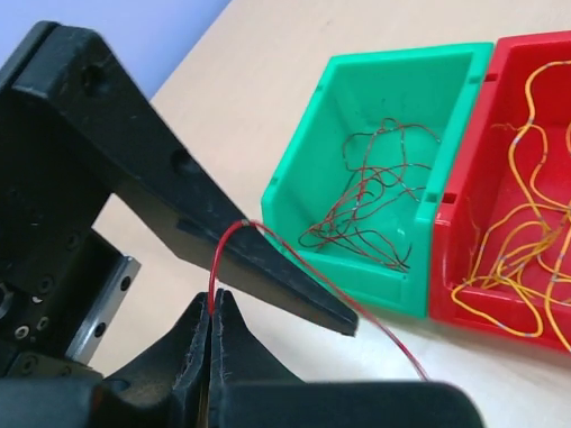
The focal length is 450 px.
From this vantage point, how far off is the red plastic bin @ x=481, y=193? The depth is 27.3 cm.
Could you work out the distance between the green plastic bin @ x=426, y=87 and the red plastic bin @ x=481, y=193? 10.3 cm or so.
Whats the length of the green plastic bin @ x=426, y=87 Probably 17.6 cm.
